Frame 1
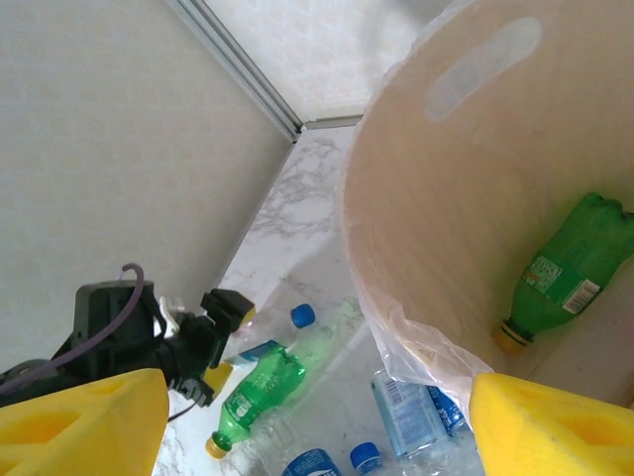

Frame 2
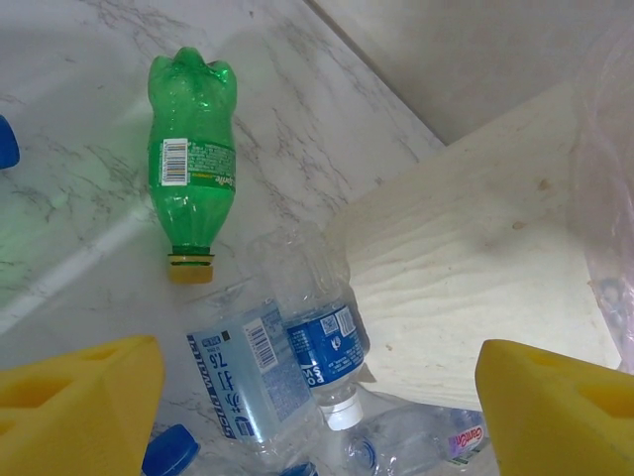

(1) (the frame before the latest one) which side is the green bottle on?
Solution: Right.
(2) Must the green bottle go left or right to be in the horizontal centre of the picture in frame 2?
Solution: Right.
